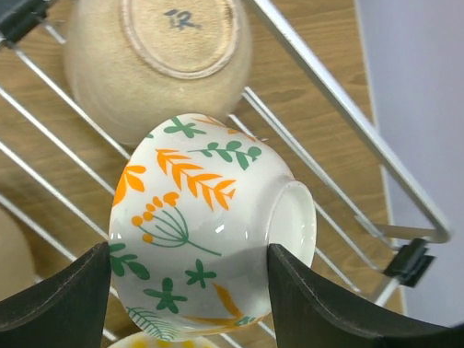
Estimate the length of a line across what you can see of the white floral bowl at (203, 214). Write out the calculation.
True size ≈ 9.7 cm
Opposite edges: (131, 318), (271, 148)
Size in the image = √((271 − 131)² + (318 − 148)²) = 220 px
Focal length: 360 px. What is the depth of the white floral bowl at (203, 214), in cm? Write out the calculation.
Distance = focal length × true size ÷ size in the image = 360 × 9.7 ÷ 220 = 15.9 cm
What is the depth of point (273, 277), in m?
0.13
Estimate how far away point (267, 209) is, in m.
0.15
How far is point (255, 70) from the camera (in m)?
0.31
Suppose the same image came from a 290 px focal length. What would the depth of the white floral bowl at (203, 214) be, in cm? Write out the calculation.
Distance = focal length × true size ÷ size in the image = 290 × 9.7 ÷ 220 = 12.8 cm
